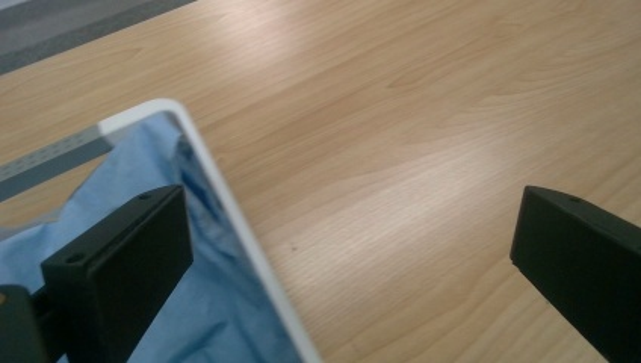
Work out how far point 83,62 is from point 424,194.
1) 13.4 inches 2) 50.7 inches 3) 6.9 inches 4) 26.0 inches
1) 13.4 inches
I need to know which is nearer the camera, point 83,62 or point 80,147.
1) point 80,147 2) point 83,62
1) point 80,147
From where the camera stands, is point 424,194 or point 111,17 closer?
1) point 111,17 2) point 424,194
2) point 424,194
